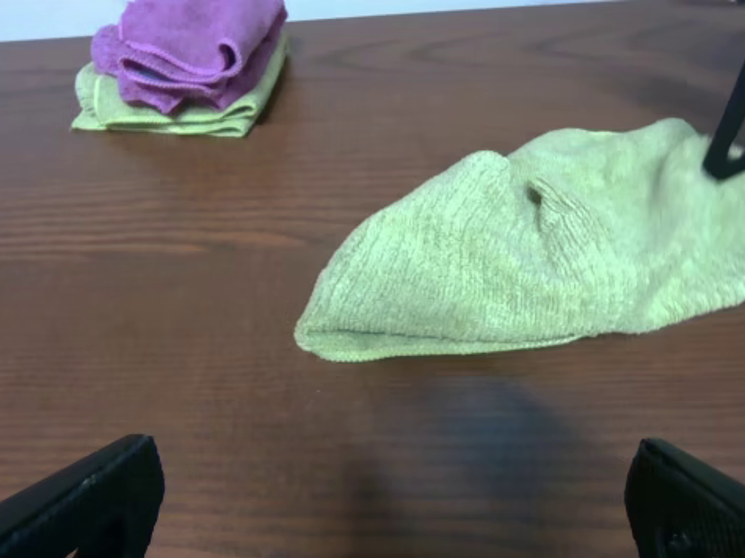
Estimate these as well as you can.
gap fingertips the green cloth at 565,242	19.6 cm
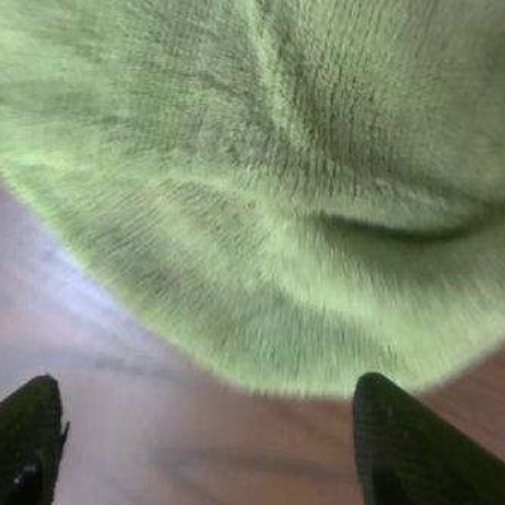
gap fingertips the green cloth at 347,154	10.6 cm
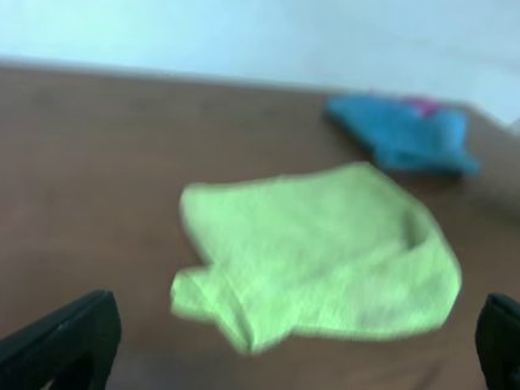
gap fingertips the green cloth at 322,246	33.3 cm
